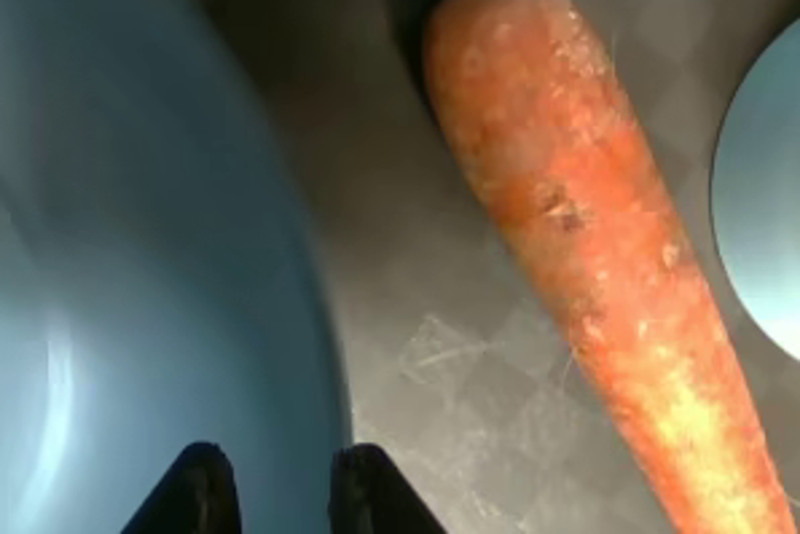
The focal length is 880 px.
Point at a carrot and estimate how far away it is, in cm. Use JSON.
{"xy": [527, 97], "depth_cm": 13.2}
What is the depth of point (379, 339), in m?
0.16
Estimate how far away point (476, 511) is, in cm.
16.5
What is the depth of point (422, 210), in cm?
15.9
